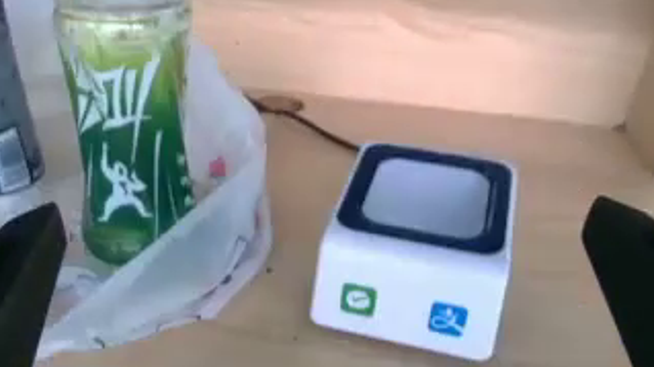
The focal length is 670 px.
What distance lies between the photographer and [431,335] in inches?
13.68

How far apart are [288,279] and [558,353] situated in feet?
0.521

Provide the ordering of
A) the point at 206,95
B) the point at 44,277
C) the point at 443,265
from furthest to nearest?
the point at 206,95, the point at 443,265, the point at 44,277

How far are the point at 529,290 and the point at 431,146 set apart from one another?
20.9 centimetres

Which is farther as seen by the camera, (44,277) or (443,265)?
(443,265)

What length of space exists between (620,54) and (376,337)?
1.374 feet

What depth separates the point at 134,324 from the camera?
323mm

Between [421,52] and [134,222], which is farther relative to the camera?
[421,52]

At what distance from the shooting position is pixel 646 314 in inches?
4.28

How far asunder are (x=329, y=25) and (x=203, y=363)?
1.355 feet

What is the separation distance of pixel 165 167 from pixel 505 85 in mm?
409

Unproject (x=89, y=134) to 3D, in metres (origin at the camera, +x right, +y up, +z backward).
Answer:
(-0.125, 0.026, -0.347)

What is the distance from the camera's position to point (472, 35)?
653mm

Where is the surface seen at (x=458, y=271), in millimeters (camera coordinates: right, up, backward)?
(64, -44, -335)

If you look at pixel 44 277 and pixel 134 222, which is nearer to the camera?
pixel 44 277

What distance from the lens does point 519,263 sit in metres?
0.444

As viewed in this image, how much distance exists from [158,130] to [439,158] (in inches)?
6.62

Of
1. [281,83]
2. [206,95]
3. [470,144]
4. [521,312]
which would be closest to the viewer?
[521,312]

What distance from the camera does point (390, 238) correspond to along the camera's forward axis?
0.346m

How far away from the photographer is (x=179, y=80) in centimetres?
34.8

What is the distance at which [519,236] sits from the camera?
47.3 cm

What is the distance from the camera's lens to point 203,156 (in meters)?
0.498

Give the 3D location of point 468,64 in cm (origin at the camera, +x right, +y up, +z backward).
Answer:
(13.3, 11.2, -66.5)
